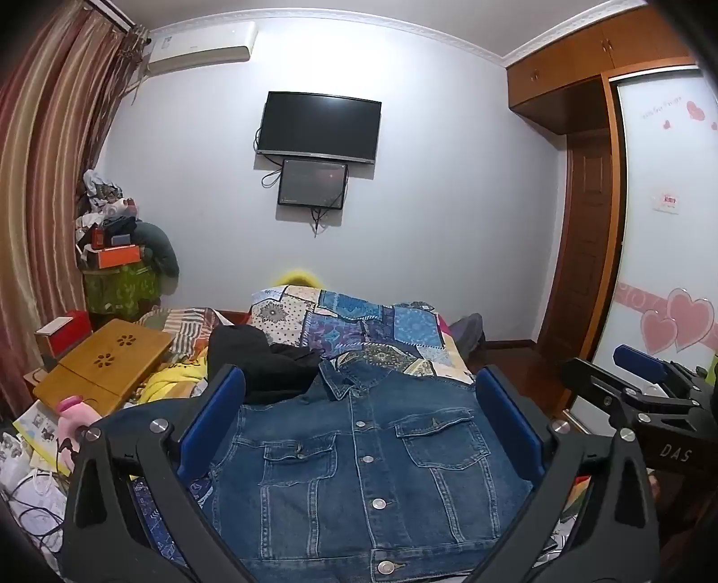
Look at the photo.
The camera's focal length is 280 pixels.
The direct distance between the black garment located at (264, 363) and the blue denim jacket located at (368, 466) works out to 0.34 meters.
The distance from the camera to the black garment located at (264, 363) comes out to 0.57 meters.
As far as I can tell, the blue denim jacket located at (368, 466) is 0.33 meters from the camera.
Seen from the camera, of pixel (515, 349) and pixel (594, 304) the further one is pixel (515, 349).
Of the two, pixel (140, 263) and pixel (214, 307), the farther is pixel (214, 307).
